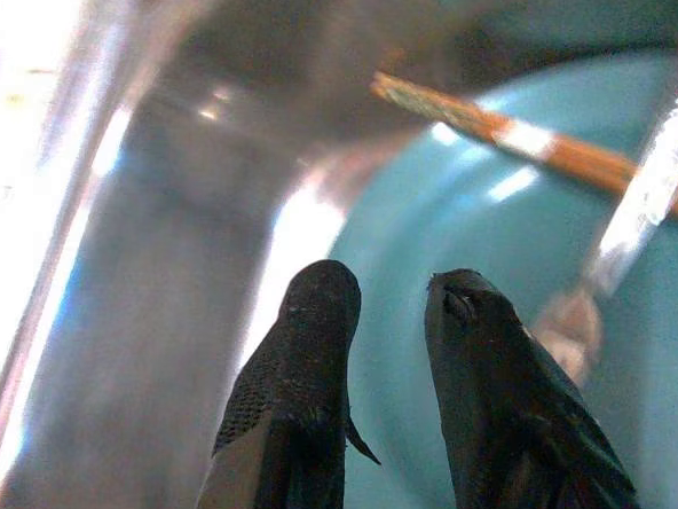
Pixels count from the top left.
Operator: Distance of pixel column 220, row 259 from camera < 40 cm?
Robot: yes
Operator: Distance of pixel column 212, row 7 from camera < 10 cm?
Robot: no
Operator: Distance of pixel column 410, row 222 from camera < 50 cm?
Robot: yes
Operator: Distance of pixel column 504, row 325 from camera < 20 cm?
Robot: yes
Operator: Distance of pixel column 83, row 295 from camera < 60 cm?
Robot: yes
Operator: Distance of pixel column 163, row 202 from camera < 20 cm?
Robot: no
